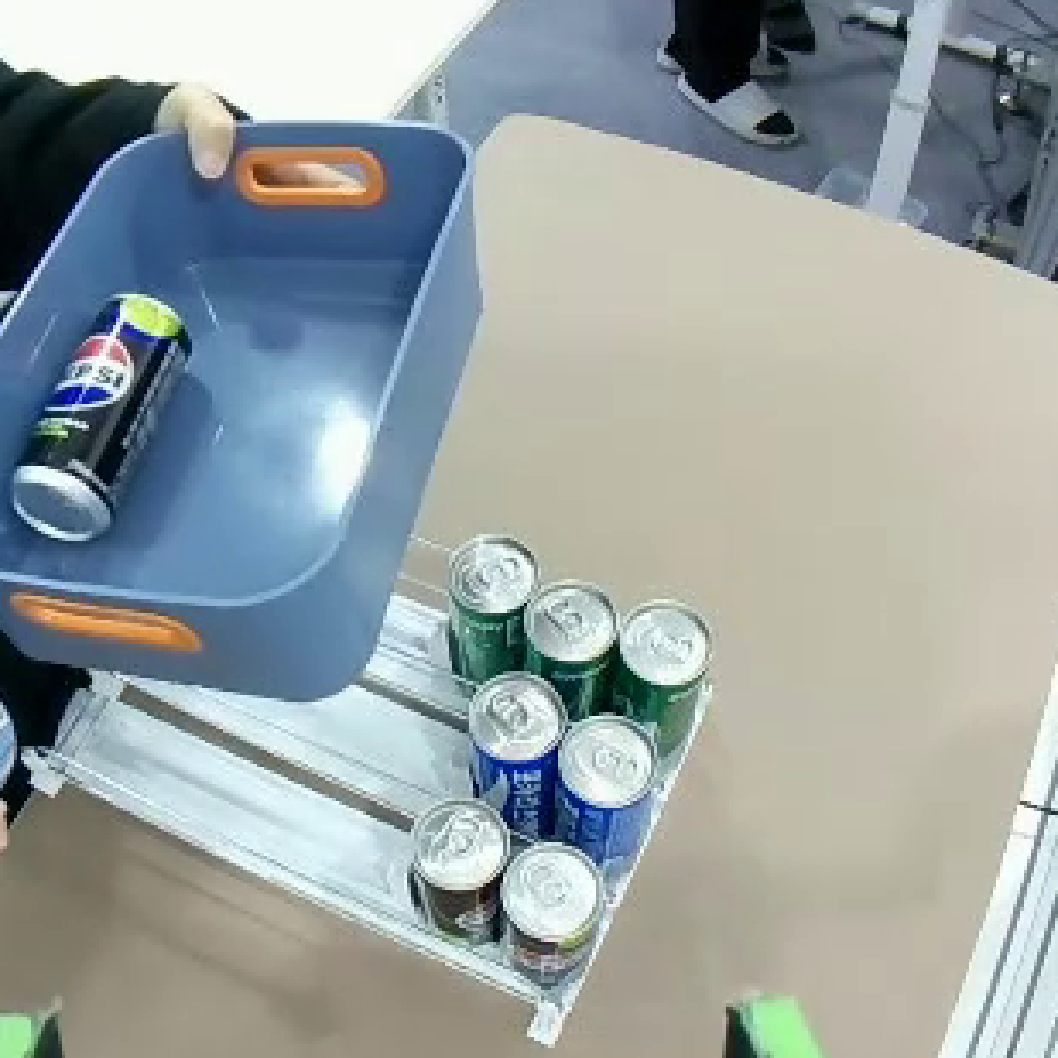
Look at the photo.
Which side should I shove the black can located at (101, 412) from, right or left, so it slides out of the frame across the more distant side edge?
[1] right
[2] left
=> [2]
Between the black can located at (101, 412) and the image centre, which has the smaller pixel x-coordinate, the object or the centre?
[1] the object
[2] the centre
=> [1]
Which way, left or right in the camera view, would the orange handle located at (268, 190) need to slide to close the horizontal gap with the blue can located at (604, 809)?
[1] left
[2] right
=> [2]
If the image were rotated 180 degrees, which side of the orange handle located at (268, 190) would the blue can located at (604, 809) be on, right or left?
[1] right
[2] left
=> [2]
